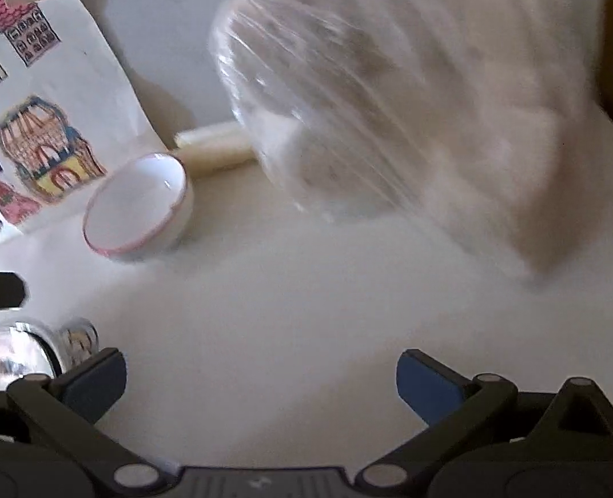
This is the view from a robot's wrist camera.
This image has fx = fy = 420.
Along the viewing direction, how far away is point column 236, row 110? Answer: Maybe 241 millimeters.
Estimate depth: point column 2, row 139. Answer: It's about 284 millimeters away.
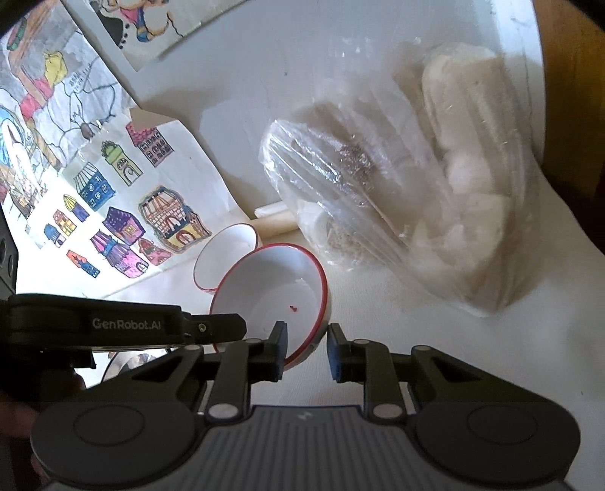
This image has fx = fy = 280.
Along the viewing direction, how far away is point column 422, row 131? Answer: Maybe 130 millimeters.
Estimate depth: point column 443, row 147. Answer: It's about 133 millimeters away.
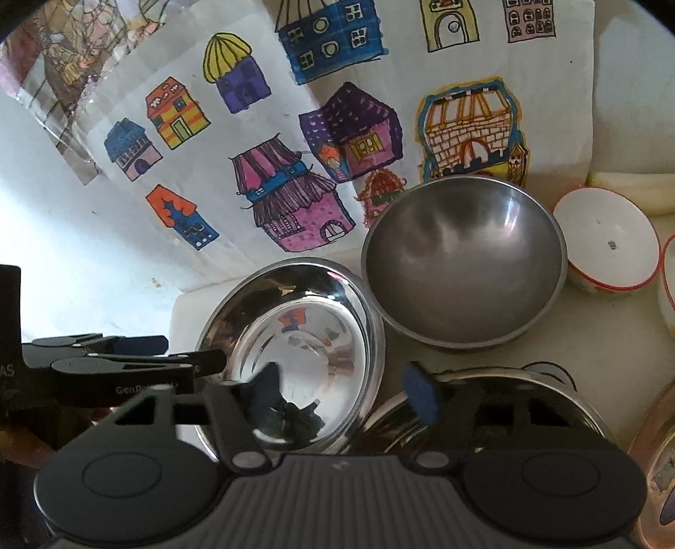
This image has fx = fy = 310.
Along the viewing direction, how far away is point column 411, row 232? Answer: Maybe 205 millimeters.
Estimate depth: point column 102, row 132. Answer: It's about 167 millimeters away.
